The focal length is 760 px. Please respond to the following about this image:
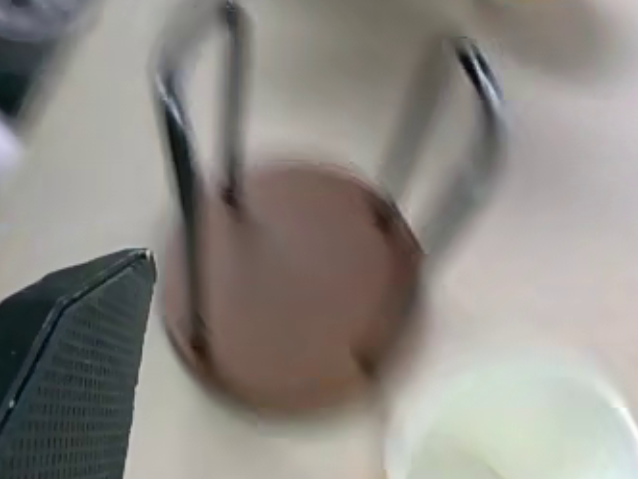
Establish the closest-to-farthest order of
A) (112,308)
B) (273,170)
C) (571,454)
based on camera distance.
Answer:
(112,308), (571,454), (273,170)

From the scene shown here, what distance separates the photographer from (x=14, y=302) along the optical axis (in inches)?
3.14

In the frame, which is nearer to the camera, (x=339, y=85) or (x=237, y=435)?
(x=237, y=435)

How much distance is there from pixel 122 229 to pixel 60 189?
0.103 ft

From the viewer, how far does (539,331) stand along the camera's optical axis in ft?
1.021

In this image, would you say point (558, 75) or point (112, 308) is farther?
point (558, 75)

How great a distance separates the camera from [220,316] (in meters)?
0.291

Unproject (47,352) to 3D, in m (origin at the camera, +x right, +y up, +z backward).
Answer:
(-0.025, -0.010, -0.072)

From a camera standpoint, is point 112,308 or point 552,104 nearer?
point 112,308

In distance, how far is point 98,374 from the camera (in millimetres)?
85

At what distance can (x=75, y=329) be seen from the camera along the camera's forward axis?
7.9 centimetres

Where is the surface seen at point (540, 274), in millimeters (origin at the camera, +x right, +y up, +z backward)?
(95, -15, -323)

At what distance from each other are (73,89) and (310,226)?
0.122 m

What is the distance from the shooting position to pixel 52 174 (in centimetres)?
31.4

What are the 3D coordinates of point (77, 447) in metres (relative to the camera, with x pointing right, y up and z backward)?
(-0.024, -0.021, -0.078)

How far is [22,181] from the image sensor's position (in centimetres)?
31.0

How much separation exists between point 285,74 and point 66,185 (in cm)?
11.1

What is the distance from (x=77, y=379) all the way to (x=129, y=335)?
0.055 ft

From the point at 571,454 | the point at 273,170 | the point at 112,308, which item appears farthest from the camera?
the point at 273,170

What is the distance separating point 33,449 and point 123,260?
32 millimetres

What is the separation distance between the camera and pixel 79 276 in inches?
3.49

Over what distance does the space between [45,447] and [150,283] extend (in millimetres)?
35

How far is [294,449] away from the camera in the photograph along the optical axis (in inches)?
10.92
